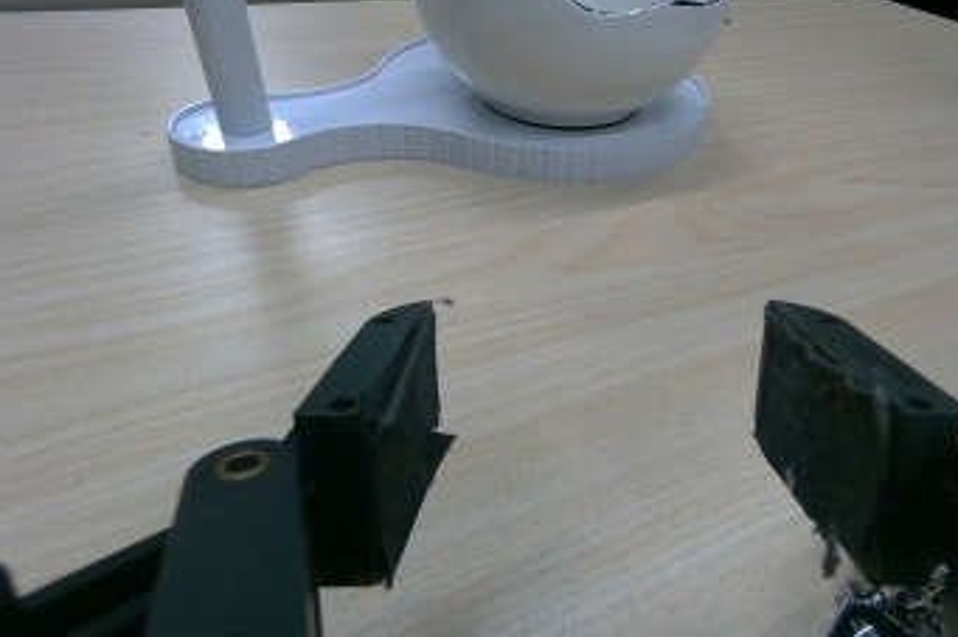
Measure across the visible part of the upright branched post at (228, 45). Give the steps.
Physical size ≈ 2.0 cm
Edges: (197, 53), (252, 40)
Size in the image = √((252 − 197)² + (53 − 40)²) = 57 px
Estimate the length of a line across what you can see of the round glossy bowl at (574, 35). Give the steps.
Physical size ≈ 11.1 cm
Edges: (436, 46), (709, 46)
Size in the image = 709 − 436 = 273 px
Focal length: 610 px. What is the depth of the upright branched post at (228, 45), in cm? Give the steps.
Distance from the camera = focal length × physical size / size in the image = 610 × 2.0 / 57 = 21.4 cm
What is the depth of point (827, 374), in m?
0.080
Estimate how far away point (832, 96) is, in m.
0.380
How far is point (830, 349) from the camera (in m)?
0.083
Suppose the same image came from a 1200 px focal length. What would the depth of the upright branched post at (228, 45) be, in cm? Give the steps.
Distance from the camera = focal length × physical size / size in the image = 1200 × 2.0 / 57 = 42.1 cm
